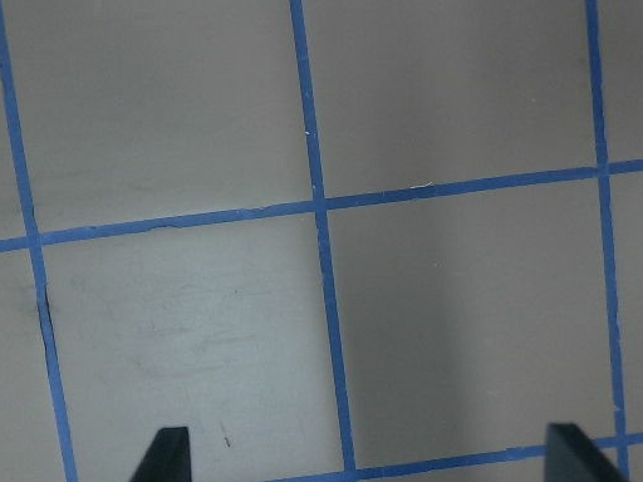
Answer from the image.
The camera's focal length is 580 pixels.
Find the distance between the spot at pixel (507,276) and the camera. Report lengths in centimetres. 49.5 cm
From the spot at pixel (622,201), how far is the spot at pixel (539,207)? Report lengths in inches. 2.8 in
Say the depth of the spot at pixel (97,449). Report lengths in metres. 0.504 m
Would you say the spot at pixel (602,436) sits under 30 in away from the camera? yes
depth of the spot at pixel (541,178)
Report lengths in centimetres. 48.6 cm
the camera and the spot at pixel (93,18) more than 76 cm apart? no
